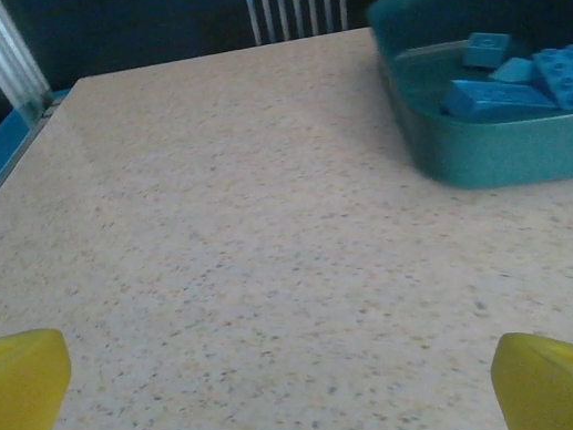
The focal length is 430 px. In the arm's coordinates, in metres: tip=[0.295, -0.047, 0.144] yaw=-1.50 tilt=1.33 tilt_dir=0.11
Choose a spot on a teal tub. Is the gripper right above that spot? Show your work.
Teal tub: at (494, 157)
Where the gripper would land: below the image
Offset right in the image: about 0.119 m
Offset up in the image: about 0.171 m
Image right, in the arm's axes = (cos(yaw), sin(yaw)) = (cos(-1.50), sin(-1.50)) = (0.071, -0.997)
Image up, in the arm's axes = (-sin(yaw), cos(yaw)) = (0.997, 0.071)
Move = offset right * image right + offset up * image up = 0.119 * (0.071, -0.997) + 0.171 * (0.997, 0.071) = (0.179, -0.107) m
Goal = tip + move = (0.295, -0.047) + (0.179, -0.107) = (0.474, -0.154) m
Length of the move = sqrt(0.179^2 + (-0.107)^2) = 0.209 m
Lined up (within 0.02 m)? 0.209 >= 0.02, so no
